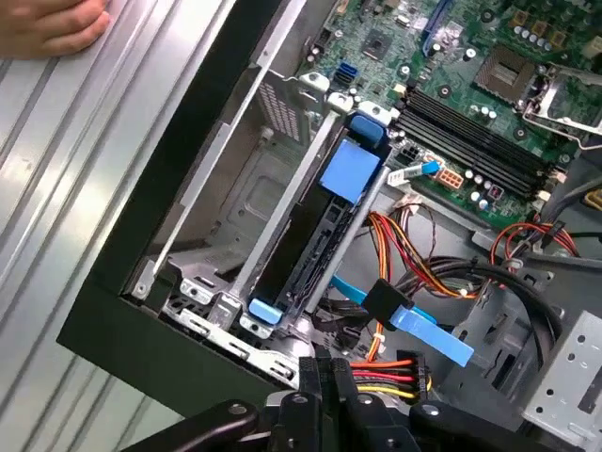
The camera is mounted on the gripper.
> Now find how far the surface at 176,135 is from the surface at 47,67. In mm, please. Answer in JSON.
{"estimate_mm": 280}
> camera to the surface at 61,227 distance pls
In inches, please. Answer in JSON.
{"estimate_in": 14.0}
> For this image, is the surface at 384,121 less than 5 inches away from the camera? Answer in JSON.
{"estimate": false}
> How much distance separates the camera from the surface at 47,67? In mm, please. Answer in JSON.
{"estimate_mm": 351}
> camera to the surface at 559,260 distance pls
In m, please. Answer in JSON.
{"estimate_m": 0.257}
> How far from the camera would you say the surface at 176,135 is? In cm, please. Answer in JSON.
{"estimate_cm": 17.3}
